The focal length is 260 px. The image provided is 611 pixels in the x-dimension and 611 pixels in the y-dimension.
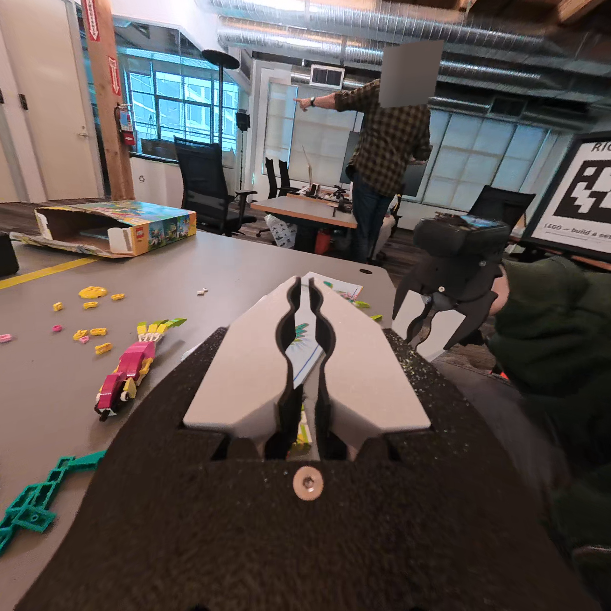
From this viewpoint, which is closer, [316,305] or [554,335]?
[316,305]

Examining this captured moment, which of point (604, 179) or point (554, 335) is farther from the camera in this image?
point (604, 179)

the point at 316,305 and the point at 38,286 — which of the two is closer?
the point at 316,305

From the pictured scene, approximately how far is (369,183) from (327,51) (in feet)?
13.322

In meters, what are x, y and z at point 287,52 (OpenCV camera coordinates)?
(-0.312, -4.322, 4.371)

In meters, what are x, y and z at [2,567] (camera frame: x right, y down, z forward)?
(-0.149, 0.129, 0.126)

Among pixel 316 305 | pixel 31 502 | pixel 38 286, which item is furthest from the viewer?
pixel 38 286

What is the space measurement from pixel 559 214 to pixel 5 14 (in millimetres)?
5308

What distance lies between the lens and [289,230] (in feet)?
9.646

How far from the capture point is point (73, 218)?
52.0 cm

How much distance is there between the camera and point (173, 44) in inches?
150.77

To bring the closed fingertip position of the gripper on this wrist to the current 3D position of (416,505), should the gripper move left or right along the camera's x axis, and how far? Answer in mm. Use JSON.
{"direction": "right", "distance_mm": 20}

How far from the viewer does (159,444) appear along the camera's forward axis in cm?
5.9

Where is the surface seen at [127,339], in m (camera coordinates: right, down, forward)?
(-0.202, 0.038, 0.290)

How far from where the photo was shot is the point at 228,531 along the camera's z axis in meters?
0.043

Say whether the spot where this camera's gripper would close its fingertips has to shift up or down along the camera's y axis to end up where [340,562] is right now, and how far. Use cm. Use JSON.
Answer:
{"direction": "down", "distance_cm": 5.6}

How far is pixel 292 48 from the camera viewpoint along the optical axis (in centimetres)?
427.4

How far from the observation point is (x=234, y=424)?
6.4 cm

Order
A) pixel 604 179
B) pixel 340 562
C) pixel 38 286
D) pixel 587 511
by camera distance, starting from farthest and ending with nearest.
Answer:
pixel 604 179 > pixel 38 286 > pixel 587 511 > pixel 340 562

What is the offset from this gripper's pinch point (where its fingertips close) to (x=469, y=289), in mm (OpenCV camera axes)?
(163, -1, 102)

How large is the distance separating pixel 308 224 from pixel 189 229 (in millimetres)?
1226

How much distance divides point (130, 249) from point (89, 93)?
5.338 meters

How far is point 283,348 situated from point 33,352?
298mm

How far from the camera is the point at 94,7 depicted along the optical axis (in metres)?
2.385

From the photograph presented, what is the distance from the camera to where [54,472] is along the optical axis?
160 mm

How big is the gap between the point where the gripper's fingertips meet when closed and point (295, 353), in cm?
17.8

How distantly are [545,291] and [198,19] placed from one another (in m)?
5.788
